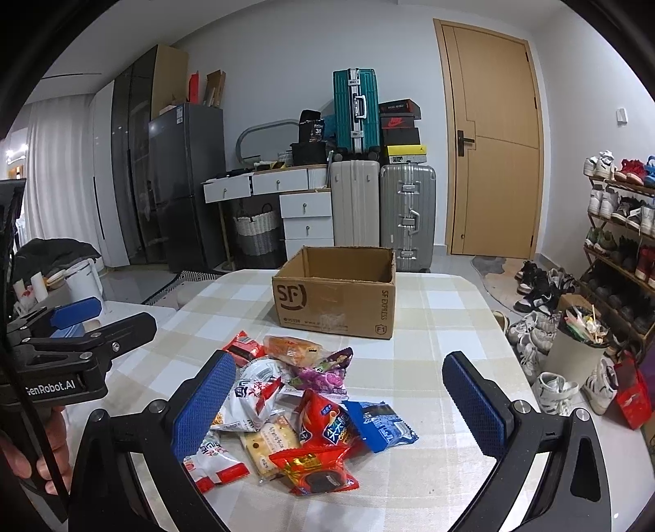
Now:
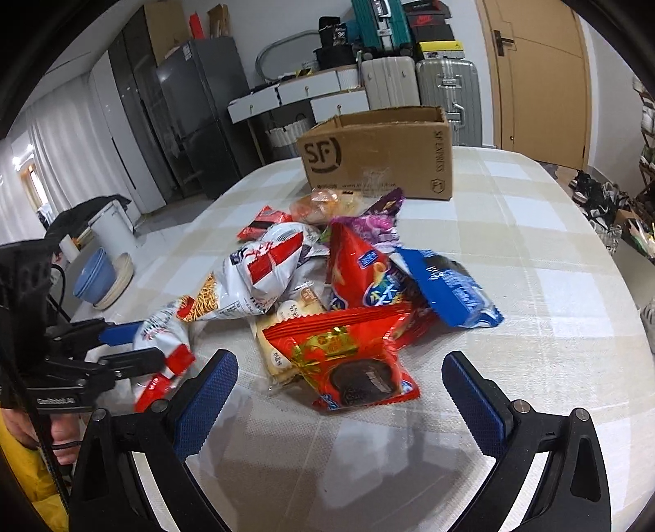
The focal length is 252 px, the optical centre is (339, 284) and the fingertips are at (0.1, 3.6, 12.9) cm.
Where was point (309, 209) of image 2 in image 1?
[281, 352]
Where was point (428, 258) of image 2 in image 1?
[365, 408]
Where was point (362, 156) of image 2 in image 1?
[324, 303]
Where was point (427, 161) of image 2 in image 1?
[374, 311]
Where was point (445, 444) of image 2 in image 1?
[372, 514]
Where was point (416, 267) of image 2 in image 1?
[356, 416]
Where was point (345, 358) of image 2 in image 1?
[314, 469]
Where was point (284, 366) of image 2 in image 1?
[270, 468]
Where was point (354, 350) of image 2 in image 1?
[320, 466]
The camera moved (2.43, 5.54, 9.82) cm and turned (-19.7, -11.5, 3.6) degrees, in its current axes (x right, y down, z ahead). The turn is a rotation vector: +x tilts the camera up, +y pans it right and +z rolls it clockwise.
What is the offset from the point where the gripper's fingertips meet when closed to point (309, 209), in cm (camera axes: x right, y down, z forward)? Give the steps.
Match in image 1: (281, 352)
Lens distortion: too large to triangulate
Depth ~ 26.1 cm
Right of the camera ~ -3.2 cm
Down from the camera ~ -8.1 cm
Offset = (right, down, depth) - fingertips = (-3.2, -8.1, 26.1) - (0.1, 3.6, 12.9) = (-3.3, -11.7, 13.2) cm
Between the fingers? no
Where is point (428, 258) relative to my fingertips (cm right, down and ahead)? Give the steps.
Match in image 1: (365, 408)
Lens distortion: too large to triangulate
Depth ~ 15.1 cm
Right of the camera ~ 5.7 cm
Down from the camera ~ -1.6 cm
Offset = (right, down, depth) - fingertips = (5.7, -1.6, 15.1) - (0.1, 3.6, 12.9) = (5.6, -5.2, 2.2) cm
Between the fingers? no
